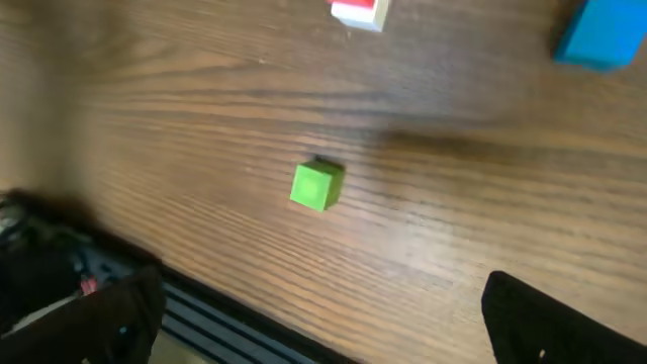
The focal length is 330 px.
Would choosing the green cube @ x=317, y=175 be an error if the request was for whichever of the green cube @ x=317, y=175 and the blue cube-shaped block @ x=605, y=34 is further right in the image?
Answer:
yes
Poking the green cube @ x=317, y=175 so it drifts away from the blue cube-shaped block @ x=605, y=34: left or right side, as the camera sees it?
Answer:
right
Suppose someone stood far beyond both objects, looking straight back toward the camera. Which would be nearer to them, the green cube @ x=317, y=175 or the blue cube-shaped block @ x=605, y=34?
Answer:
the green cube
